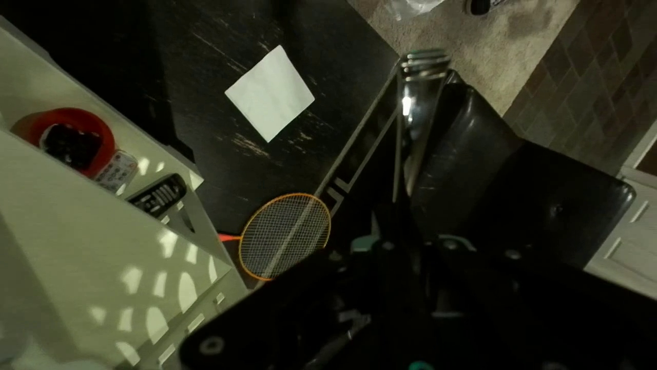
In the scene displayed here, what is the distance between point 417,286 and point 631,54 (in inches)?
128.49

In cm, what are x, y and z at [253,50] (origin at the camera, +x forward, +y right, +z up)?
(83.5, -17.3, 30.3)

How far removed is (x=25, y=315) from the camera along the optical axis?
0.437m

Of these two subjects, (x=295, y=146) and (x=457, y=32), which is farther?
(x=457, y=32)

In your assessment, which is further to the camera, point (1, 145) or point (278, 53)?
point (278, 53)

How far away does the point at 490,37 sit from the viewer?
1812 mm

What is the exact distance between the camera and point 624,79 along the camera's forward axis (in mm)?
2612

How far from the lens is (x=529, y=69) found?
81.07 inches

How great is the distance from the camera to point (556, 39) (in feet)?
6.782

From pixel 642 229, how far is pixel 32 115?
4.050 meters

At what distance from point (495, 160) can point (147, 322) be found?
4.484ft

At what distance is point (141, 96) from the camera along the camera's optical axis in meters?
0.764

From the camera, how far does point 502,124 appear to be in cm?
142.9

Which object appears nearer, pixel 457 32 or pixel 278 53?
pixel 278 53

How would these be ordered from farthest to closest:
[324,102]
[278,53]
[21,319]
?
[324,102]
[278,53]
[21,319]

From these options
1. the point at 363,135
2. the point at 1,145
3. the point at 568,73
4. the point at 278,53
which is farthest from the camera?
the point at 568,73

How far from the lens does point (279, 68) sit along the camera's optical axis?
2.898 feet

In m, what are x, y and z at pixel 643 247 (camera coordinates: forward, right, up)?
(3.131, 2.591, -0.503)

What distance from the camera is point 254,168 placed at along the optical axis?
96.2 cm

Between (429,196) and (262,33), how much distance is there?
0.844 metres

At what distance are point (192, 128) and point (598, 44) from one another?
99.22 inches

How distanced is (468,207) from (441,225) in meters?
0.147

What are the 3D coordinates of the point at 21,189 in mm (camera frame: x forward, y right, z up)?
(385, -317, -2)
